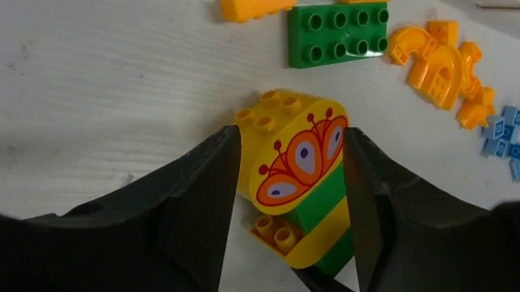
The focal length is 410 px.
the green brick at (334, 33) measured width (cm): 3.0
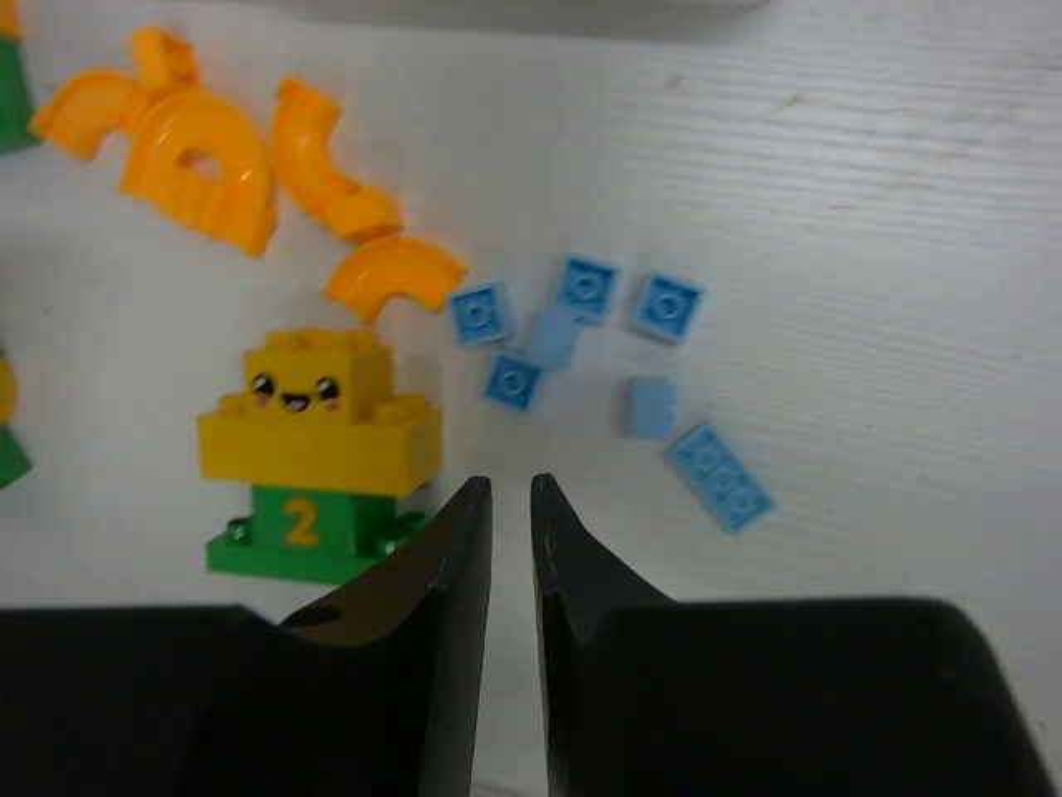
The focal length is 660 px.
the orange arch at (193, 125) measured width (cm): 4.8
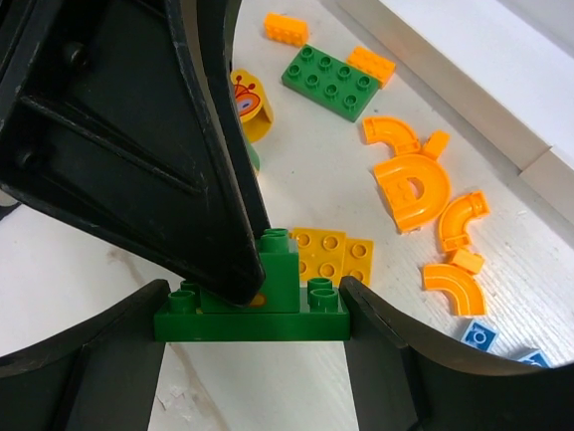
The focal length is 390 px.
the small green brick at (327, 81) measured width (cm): 3.4
